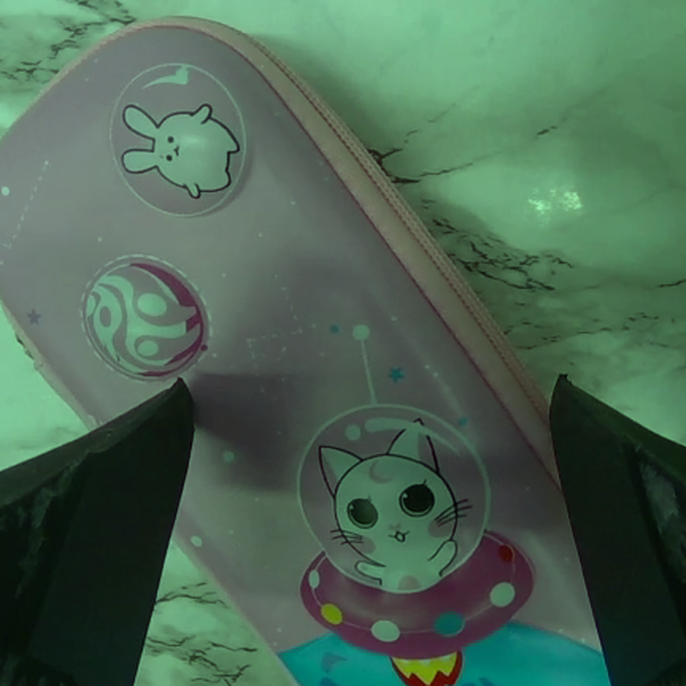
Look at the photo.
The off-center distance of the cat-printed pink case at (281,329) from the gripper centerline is 2.0 centimeters left.
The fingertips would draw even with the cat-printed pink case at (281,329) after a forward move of 1.0 centimeters.
